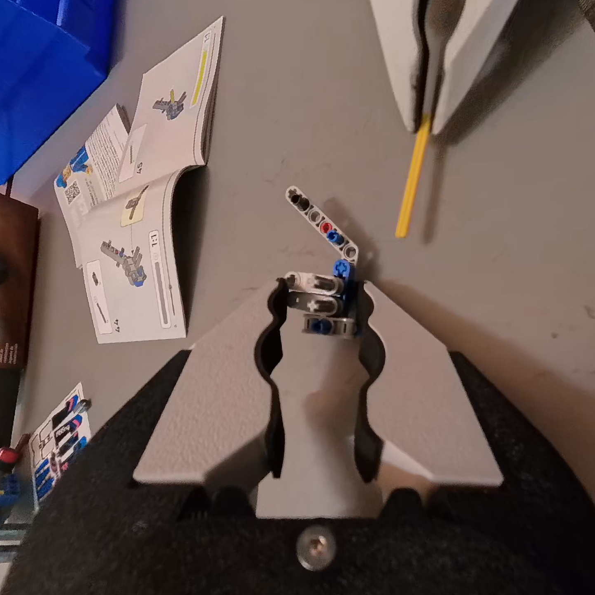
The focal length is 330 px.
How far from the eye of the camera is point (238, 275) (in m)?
0.203

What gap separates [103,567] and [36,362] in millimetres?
344

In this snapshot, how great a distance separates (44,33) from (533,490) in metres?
0.490

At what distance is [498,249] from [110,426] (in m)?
0.138

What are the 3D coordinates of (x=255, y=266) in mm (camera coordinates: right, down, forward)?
(-23, -17, 197)

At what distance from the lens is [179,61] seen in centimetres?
30.9

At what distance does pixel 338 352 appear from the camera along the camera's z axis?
15.2 centimetres

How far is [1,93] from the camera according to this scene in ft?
1.300

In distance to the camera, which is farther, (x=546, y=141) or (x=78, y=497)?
(x=546, y=141)

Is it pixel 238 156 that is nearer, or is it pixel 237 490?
pixel 237 490

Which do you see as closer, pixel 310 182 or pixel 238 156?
pixel 310 182

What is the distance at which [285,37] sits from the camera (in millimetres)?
236

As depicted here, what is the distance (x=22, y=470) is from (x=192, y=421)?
322 mm

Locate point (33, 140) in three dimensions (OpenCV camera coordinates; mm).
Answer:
(-329, -194, 458)

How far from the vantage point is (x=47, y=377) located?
303 millimetres

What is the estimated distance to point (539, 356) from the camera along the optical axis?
0.108 meters

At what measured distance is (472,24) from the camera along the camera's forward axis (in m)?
0.112

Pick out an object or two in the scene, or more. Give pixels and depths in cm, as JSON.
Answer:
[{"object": "grey-and-blue assembly", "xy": [343, 269], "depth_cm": 13.7}, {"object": "table", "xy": [523, 309], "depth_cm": 11.4}]
